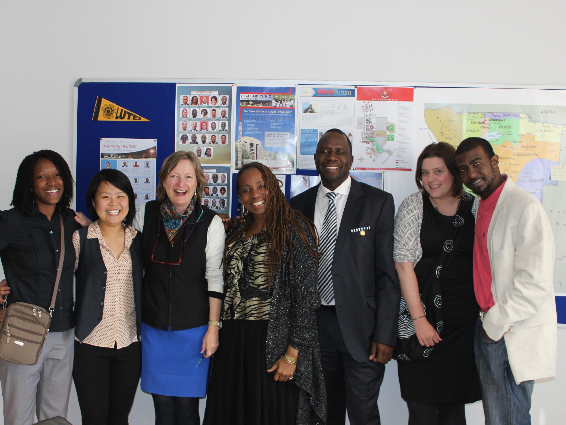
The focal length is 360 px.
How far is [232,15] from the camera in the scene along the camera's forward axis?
8.31 ft

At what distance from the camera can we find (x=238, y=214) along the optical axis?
255 centimetres

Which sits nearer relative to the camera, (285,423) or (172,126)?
(285,423)

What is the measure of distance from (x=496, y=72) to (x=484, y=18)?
375 millimetres

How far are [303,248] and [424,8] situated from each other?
1.95 m

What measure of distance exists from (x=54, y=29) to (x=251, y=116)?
1.56 metres

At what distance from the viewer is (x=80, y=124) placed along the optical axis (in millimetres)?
2566

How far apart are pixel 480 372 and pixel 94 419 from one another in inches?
77.1

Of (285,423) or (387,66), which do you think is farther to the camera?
(387,66)

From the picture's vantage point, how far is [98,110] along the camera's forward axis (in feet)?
8.40

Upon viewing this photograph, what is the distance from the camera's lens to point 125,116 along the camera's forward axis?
2.55 metres

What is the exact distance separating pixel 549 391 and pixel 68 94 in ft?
13.0

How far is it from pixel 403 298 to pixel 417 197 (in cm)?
54

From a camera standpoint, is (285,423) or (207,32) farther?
(207,32)

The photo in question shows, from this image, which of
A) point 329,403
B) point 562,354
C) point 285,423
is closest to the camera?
point 285,423

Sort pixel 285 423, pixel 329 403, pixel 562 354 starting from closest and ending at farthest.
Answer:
pixel 285 423 < pixel 329 403 < pixel 562 354

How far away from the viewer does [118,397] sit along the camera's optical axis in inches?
72.1

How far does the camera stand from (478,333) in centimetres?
191

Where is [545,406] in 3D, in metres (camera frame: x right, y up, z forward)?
(1.78, -1.32, 2.54)

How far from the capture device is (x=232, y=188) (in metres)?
2.56

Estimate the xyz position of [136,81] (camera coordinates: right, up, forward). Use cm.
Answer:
(-104, 93, 254)

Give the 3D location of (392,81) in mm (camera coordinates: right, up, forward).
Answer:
(746, 895, 2517)

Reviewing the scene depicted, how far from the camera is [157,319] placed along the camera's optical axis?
181cm
